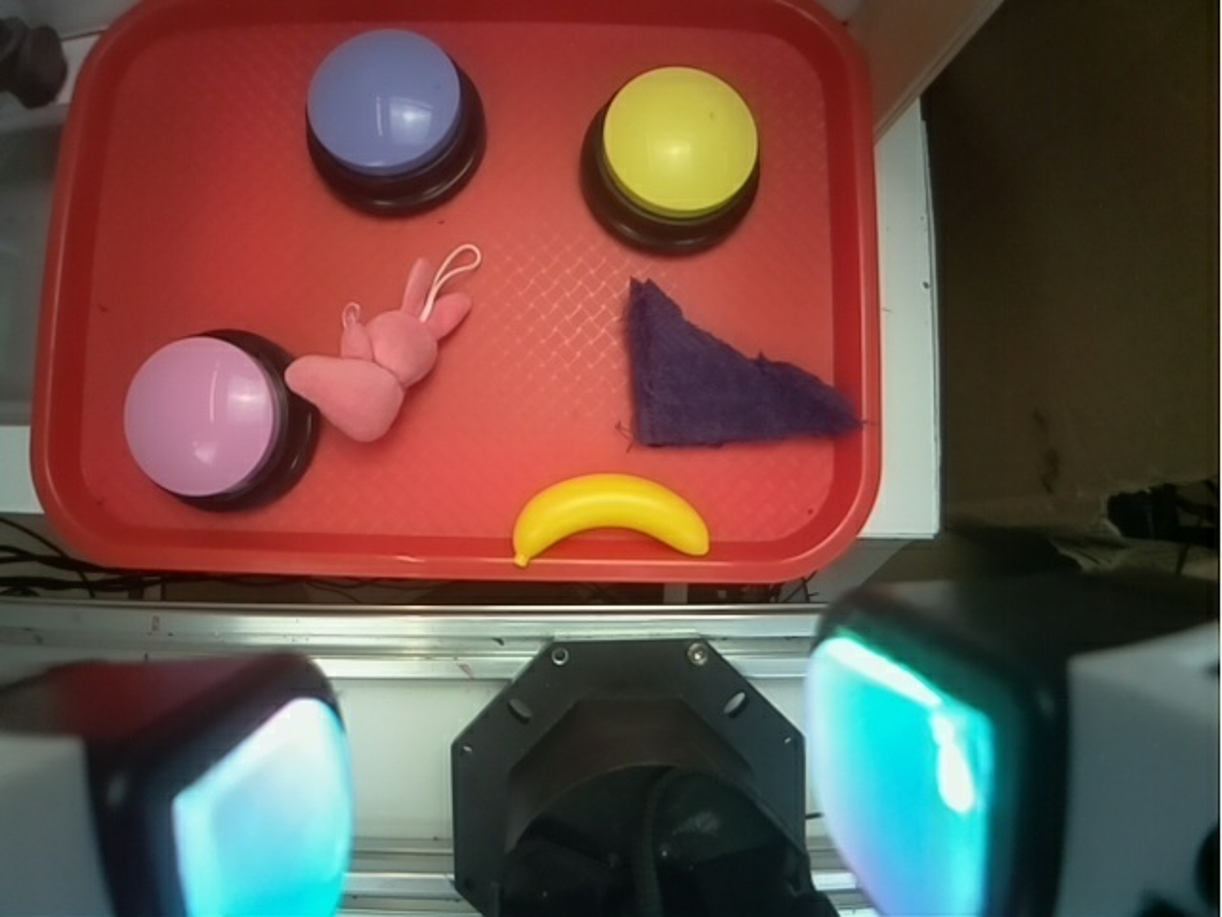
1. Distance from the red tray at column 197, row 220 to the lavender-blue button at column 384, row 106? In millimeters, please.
114mm
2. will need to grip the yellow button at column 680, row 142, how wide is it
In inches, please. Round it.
3in
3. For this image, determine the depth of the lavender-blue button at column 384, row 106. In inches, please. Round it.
11in
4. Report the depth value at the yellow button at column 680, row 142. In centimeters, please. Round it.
28cm
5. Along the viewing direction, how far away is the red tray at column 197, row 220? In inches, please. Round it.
12in
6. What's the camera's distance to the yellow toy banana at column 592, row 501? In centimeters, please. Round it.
29cm
